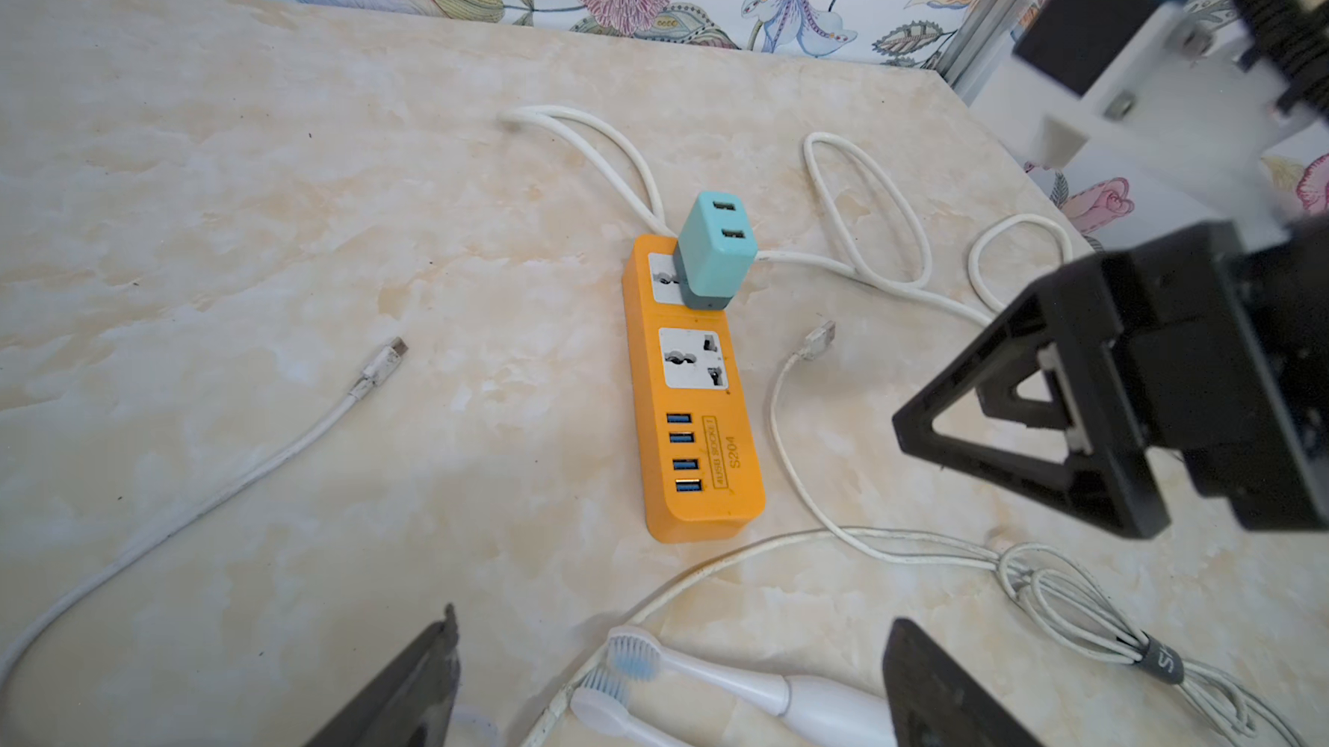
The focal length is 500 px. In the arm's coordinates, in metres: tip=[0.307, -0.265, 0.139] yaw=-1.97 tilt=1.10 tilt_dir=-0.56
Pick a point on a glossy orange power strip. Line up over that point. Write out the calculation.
Glossy orange power strip: at (698, 426)
Where the gripper would land: (580, 694)
Offset right in the image ≈ 0.042 m
Offset up in the image ≈ 0.101 m
Image right, in the arm's axes = (cos(yaw), sin(yaw)) = (cos(-1.97), sin(-1.97)) = (-0.389, -0.921)
Image up, in the arm's axes = (-sin(yaw), cos(yaw)) = (0.921, -0.389)
Move = offset right × image right + offset up × image up = 0.042 × (-0.389, -0.921) + 0.101 × (0.921, -0.389) = (0.077, -0.078) m
Goal = tip + move = (0.307, -0.265) + (0.077, -0.078) = (0.384, -0.343) m
Distance to move = √(0.077² + (-0.078)²) = 0.110 m
Already lined up (within 0.02 m)? 0.110 ≥ 0.02, so no
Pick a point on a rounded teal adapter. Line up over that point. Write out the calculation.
Rounded teal adapter: at (716, 255)
Where the gripper would land: (580, 694)
Offset right in the image ≈ 0.039 m
Offset up in the image ≈ 0.168 m
Image right, in the arm's axes = (cos(yaw), sin(yaw)) = (cos(-1.97), sin(-1.97)) = (-0.389, -0.921)
Image up, in the arm's axes = (-sin(yaw), cos(yaw)) = (0.921, -0.389)
Move = offset right × image right + offset up × image up = 0.039 × (-0.389, -0.921) + 0.168 × (0.921, -0.389) = (0.140, -0.101) m
Goal = tip + move = (0.307, -0.265) + (0.140, -0.101) = (0.447, -0.366) m
Distance to move = √(0.140² + (-0.101)²) = 0.173 m
Already lined up (within 0.02 m)? 0.173 ≥ 0.02, so no
